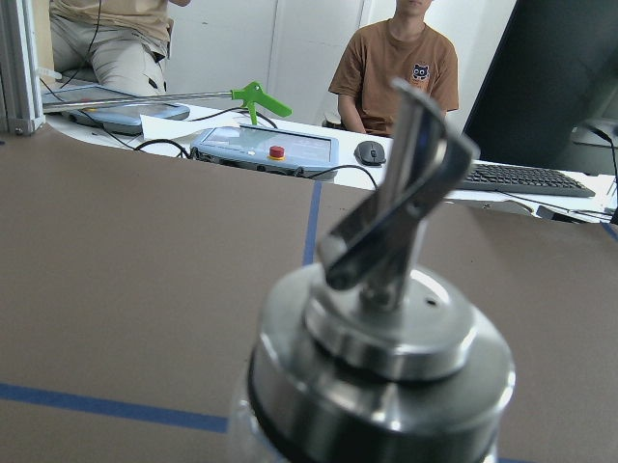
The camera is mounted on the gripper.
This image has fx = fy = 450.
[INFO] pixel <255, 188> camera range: 557 mm.
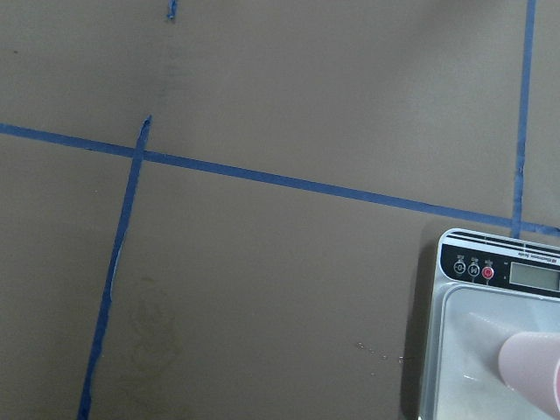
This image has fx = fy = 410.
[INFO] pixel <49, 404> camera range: 374 mm.
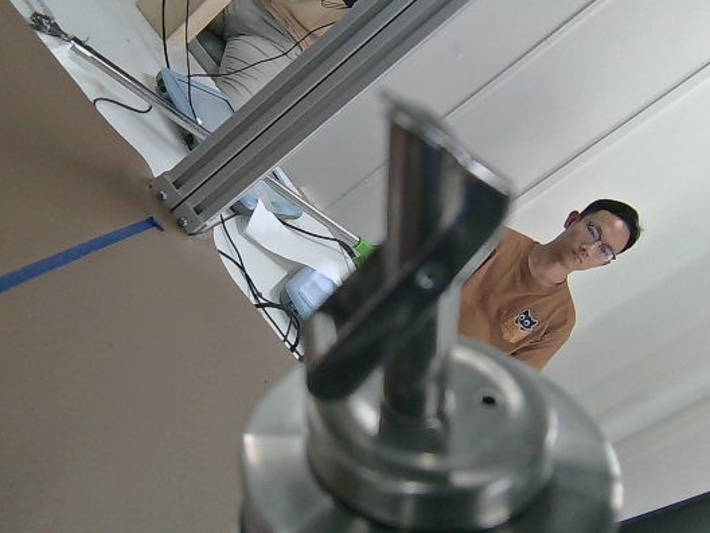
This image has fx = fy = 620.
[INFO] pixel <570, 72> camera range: 2295 mm.
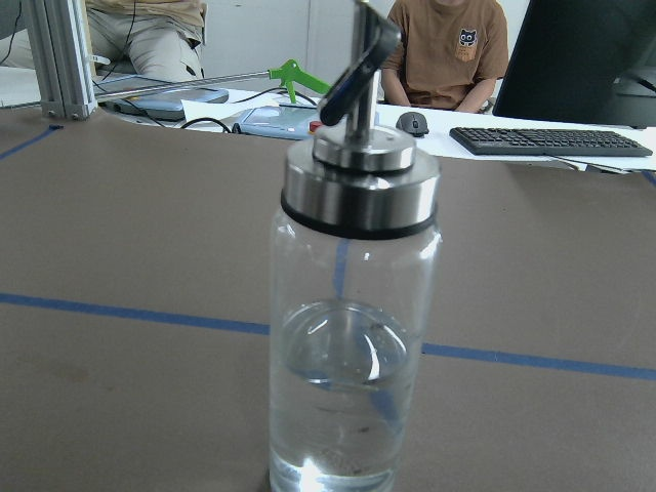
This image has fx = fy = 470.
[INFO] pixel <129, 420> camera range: 254 mm.
